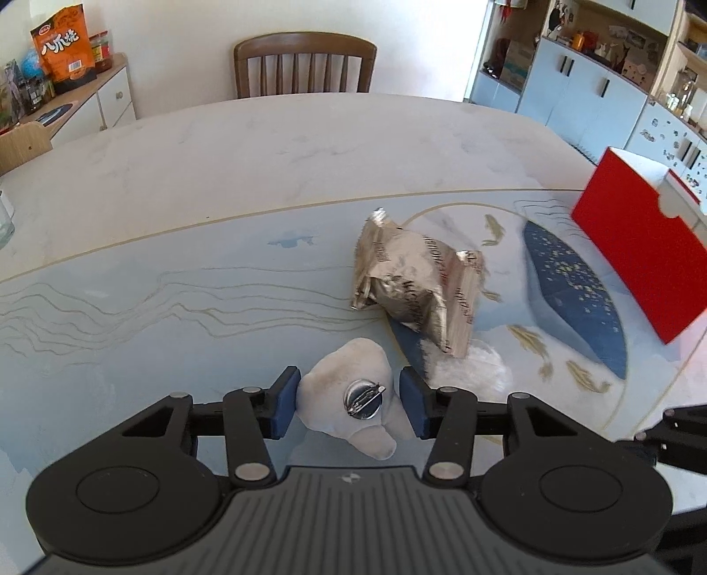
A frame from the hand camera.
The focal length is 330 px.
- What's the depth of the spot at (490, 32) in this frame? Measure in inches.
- 79.0 inches
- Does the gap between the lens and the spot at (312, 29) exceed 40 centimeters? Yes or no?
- Yes
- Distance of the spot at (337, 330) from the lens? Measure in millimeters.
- 204 millimeters
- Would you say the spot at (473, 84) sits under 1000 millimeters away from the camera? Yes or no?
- No
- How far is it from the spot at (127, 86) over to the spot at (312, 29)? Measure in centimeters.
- 61.0 centimeters
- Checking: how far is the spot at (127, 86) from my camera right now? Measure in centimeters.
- 68.1 centimeters
